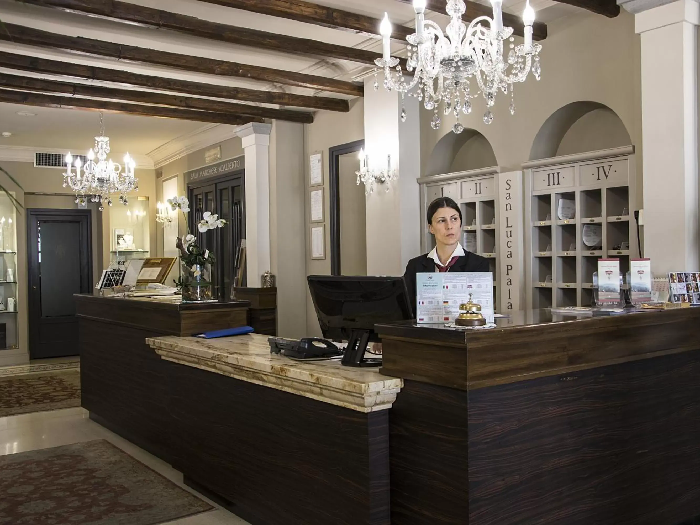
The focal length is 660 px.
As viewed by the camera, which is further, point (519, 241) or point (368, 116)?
point (368, 116)

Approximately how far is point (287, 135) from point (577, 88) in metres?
3.97

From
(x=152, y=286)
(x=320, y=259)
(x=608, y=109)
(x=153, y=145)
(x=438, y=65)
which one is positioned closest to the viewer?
(x=438, y=65)

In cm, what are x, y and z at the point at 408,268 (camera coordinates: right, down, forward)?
(37, 4, 414)

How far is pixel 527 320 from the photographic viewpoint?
2.96m

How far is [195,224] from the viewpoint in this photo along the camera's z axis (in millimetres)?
10459

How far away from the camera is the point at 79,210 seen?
452 inches

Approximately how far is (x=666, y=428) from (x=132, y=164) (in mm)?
6350

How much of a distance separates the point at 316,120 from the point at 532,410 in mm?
5850

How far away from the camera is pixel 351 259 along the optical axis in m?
7.55

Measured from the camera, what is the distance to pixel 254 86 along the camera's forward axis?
24.9 ft

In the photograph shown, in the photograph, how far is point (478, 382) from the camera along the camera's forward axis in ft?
8.20

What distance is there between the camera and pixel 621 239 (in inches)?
193

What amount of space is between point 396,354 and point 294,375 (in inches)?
20.3

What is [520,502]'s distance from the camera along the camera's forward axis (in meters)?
2.66

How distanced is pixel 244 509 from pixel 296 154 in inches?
209

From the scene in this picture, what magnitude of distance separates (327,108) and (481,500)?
5564 millimetres

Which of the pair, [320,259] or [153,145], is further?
[153,145]

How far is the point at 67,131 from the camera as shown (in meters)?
9.67

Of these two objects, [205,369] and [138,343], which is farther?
[138,343]

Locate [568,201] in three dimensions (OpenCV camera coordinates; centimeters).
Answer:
(173, -48, 524)

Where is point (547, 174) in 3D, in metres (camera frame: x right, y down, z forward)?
(1.58, -0.70, 5.30)

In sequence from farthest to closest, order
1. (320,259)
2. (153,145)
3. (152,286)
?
1. (153,145)
2. (320,259)
3. (152,286)
